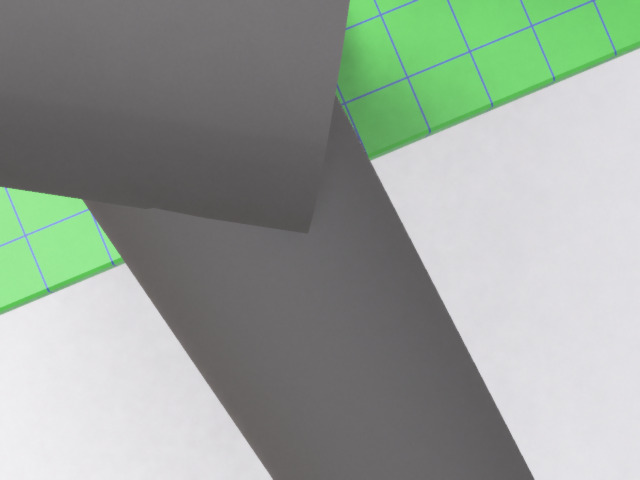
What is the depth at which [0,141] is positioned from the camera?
1.352 feet

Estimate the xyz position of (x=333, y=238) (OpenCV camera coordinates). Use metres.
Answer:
(0.004, 0.000, 0.462)

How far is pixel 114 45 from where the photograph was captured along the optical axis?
39.5 cm

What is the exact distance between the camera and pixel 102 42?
0.395m

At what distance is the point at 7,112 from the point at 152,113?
1.45 inches

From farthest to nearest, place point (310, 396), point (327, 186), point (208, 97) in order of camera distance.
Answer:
point (310, 396)
point (327, 186)
point (208, 97)

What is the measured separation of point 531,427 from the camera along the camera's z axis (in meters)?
1.763

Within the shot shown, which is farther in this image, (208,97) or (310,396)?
(310,396)

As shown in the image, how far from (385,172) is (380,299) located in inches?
50.92

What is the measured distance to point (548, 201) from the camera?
1.779 meters

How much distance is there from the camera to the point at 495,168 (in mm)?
1778

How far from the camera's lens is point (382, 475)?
51.3 cm

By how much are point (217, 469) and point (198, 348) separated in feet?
4.190

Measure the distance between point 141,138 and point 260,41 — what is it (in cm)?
4.0

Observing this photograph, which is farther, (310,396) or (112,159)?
(310,396)

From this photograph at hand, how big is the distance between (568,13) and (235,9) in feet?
1.718

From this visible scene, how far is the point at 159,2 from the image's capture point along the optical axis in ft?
1.291

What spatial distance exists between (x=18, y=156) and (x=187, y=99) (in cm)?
4.9

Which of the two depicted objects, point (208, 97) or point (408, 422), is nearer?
point (208, 97)

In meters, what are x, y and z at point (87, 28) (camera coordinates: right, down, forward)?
(-0.057, -0.051, 0.394)

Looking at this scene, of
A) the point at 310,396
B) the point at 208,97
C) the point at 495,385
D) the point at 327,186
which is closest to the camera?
the point at 208,97

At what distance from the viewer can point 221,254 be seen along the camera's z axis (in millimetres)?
450

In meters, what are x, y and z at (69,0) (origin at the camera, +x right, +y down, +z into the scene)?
(-0.061, -0.058, 0.393)
